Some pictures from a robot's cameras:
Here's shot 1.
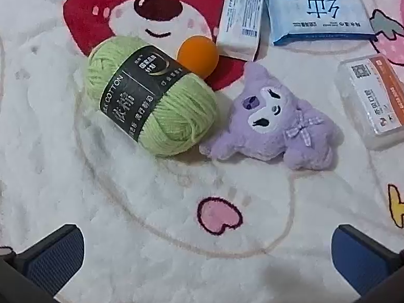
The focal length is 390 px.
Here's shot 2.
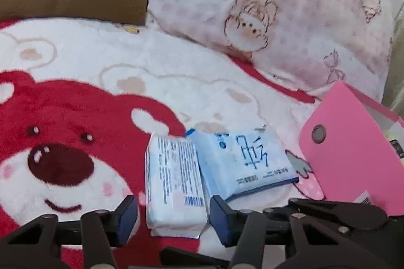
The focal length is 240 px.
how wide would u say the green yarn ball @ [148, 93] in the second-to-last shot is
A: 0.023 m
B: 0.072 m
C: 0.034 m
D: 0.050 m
B
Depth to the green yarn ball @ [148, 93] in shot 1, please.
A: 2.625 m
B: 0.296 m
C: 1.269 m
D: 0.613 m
B
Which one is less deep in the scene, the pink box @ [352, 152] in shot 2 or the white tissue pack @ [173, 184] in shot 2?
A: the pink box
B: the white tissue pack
B
